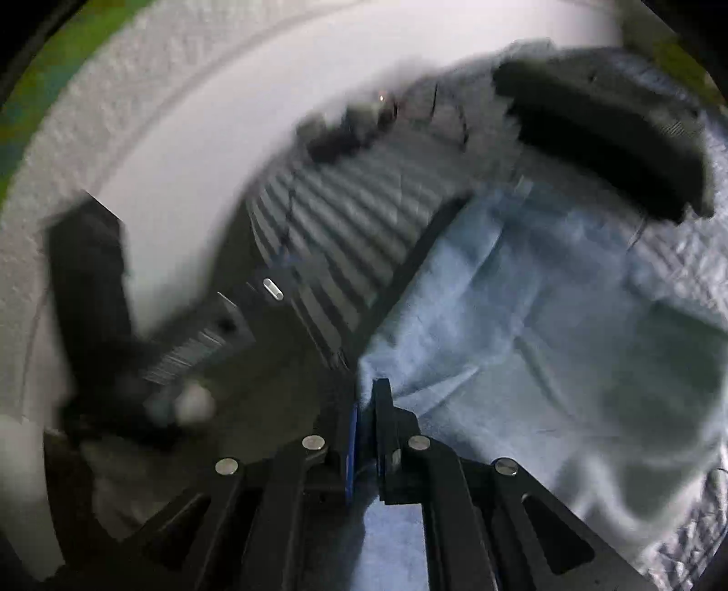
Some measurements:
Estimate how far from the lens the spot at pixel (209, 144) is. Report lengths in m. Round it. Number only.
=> 0.31
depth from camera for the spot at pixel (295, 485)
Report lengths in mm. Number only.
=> 60
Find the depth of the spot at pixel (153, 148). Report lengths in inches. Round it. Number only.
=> 10
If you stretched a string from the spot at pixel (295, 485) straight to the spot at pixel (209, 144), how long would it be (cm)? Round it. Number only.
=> 44
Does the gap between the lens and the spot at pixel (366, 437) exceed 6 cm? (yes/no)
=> yes
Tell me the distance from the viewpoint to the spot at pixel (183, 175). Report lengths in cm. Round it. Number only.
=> 32
